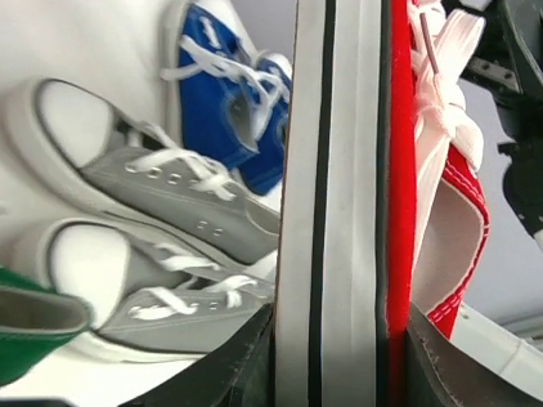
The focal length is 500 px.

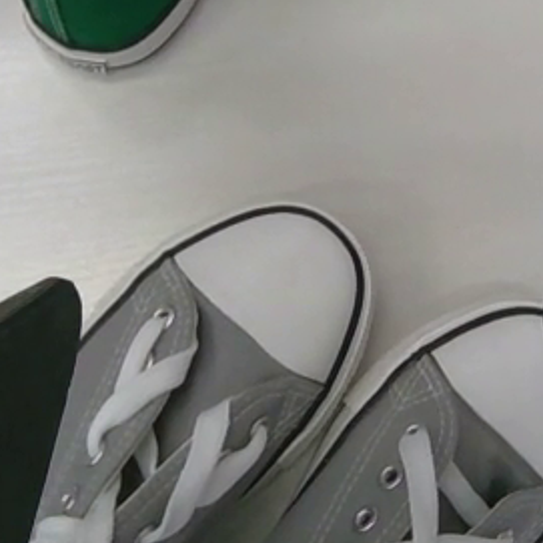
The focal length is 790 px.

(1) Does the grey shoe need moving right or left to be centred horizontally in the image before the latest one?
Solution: right
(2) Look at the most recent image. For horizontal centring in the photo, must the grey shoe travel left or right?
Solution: left
